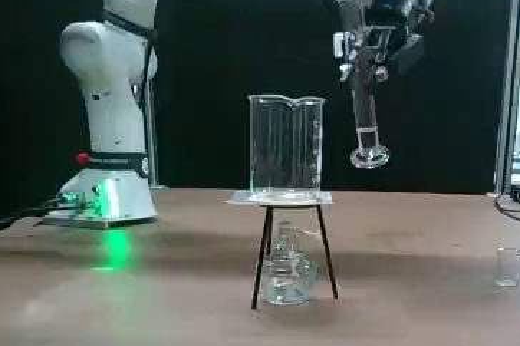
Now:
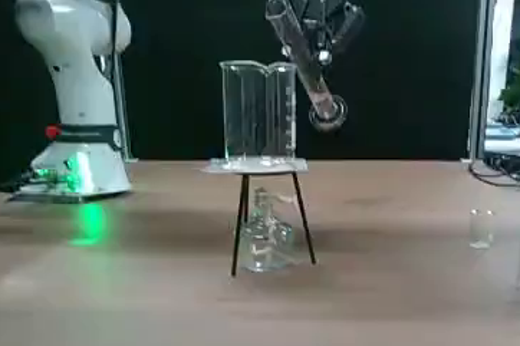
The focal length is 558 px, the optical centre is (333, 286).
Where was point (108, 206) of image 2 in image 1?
[132, 232]
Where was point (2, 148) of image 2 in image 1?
[33, 173]
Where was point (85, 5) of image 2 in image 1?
[126, 38]
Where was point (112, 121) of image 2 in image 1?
[142, 149]
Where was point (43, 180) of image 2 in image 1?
[71, 205]
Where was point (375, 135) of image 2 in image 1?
[401, 168]
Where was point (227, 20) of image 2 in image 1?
[258, 53]
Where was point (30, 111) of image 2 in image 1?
[63, 137]
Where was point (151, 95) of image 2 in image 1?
[181, 124]
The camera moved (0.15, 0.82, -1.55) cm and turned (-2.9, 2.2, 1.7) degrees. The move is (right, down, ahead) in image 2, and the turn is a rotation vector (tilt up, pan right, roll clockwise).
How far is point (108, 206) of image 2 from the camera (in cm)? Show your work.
Same point in image 1: (132, 232)
Lens distortion: small
Without the rotation = (132, 232) rotated by (2.9, -2.2, -1.7) degrees = (104, 209)
Shift in x = 104 - 108 = -4 px, too small to triangulate
Depth by eye ~ 110.6 cm
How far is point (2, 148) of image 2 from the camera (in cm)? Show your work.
Same point in image 1: (33, 173)
Lens distortion: small
Without the rotation = (33, 173) rotated by (2.9, -2.2, -1.7) degrees = (-3, 150)
Shift in x = -3 - 2 = -5 px, too small to triangulate
Depth by eye ~ 118.4 cm
